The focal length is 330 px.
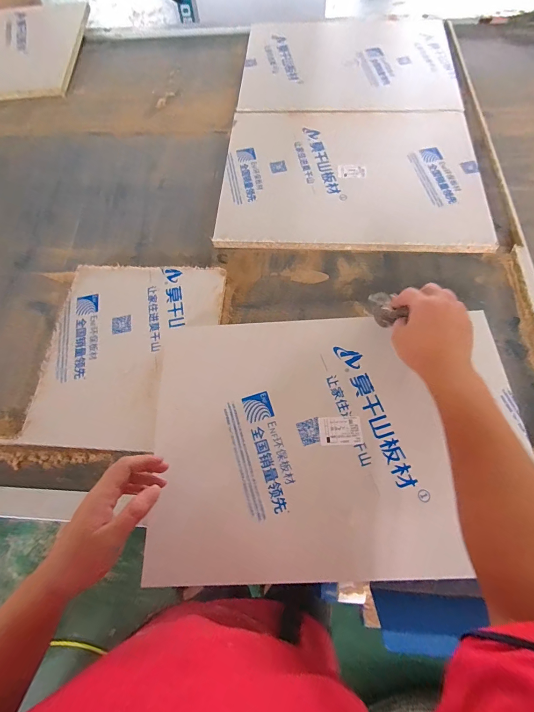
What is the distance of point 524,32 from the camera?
0.94m

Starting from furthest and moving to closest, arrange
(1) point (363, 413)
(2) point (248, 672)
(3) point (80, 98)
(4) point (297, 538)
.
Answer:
(3) point (80, 98) → (1) point (363, 413) → (4) point (297, 538) → (2) point (248, 672)

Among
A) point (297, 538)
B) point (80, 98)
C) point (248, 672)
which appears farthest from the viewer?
point (80, 98)

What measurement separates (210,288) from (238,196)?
0.769 ft

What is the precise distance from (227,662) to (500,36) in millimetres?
1503

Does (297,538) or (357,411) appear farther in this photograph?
(357,411)

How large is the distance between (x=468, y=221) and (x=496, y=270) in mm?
109

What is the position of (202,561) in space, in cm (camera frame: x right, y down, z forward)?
(-8.1, 26.0, 41.0)

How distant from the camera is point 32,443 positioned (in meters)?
0.51

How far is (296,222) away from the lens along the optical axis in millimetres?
676

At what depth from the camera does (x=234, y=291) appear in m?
0.62

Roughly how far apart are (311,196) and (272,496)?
58.9cm

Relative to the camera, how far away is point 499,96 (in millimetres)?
830

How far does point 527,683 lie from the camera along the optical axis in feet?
0.67

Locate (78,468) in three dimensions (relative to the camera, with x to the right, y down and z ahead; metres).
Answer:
(-0.294, 0.177, 0.510)

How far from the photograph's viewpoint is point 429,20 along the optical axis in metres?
0.96

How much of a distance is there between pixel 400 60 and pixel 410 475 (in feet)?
3.38

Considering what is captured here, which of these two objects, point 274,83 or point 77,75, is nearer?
point 274,83

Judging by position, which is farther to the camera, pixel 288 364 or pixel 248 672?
pixel 288 364

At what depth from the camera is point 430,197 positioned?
0.68 m

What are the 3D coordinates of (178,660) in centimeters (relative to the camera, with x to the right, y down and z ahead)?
(-7.7, 26.7, 28.4)

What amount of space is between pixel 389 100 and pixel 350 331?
67.5cm

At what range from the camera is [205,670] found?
11.06 inches
